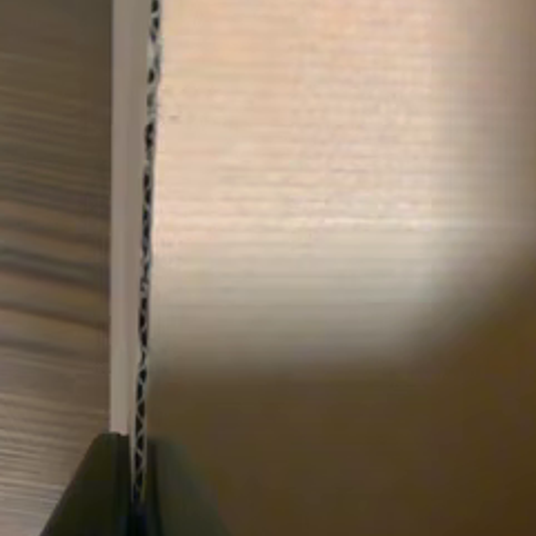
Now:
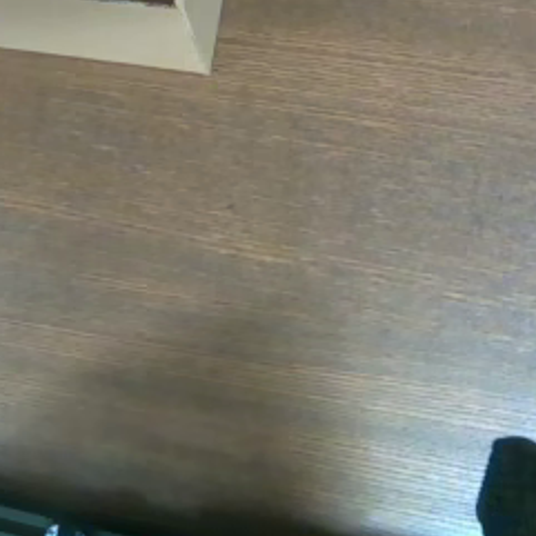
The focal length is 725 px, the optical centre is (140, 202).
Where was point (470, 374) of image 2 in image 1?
out of view
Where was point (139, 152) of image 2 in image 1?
out of view
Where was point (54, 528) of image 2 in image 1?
out of view
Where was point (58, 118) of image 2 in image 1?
out of view
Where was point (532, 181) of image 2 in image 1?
out of view
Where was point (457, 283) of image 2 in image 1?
out of view
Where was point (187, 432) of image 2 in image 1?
out of view
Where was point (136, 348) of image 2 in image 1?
out of view
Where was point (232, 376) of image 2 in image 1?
out of view
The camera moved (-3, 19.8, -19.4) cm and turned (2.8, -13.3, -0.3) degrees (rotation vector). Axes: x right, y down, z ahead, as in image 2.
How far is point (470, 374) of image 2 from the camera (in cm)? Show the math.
In image 1: out of view, so can't triangulate
Depth by eye ≈ 34.3 cm
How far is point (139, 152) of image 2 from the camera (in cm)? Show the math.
In image 1: out of view, so can't triangulate
Depth by eye ≈ 38.1 cm
